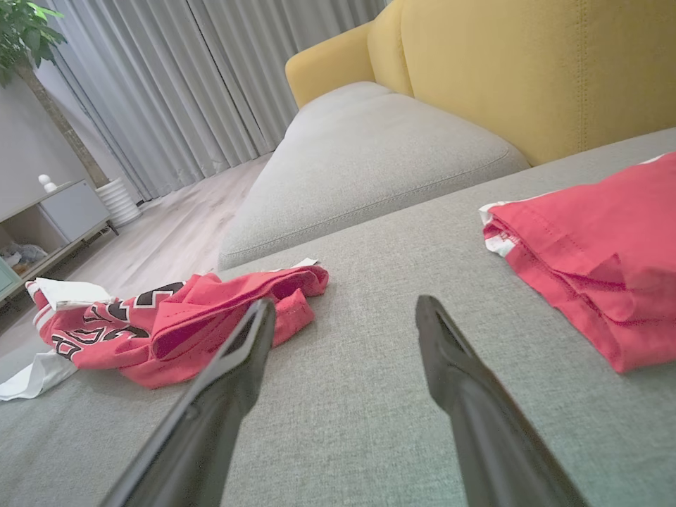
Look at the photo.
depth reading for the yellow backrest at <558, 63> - 1.5 ft
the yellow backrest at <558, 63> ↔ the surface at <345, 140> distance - 1.5 ft
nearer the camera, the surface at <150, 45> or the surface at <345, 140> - the surface at <345, 140>
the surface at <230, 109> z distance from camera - 11.4 ft
